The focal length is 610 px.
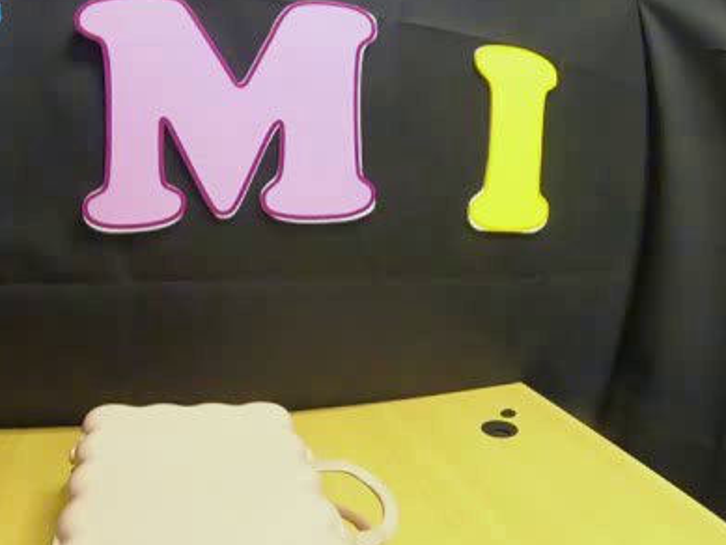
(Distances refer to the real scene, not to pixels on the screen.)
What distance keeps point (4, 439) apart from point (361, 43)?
0.762m

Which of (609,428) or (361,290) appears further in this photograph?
(609,428)

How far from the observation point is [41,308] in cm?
63.3

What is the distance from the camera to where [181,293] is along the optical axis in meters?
0.700

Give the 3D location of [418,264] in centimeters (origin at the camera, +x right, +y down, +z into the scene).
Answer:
(7.8, -1.4, 82.2)

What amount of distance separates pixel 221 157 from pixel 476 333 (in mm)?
490

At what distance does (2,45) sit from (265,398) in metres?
0.617

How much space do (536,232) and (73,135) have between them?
0.661m

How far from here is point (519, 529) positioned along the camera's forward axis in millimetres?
659

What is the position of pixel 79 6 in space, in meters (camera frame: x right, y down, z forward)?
(-0.279, -0.339, 0.538)

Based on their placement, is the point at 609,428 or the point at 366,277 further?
the point at 609,428

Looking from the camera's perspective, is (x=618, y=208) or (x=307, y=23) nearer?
(x=307, y=23)

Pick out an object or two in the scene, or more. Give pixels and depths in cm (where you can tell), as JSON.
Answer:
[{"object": "tabletop", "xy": [611, 544], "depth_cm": 63.4}, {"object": "small pink suitcase", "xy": [191, 544]}]

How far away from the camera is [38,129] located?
1.836 feet

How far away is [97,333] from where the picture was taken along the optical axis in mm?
675

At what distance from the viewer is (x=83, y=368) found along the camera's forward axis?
68.5 cm

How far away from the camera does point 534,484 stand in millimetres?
754

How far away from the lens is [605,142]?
2.969ft
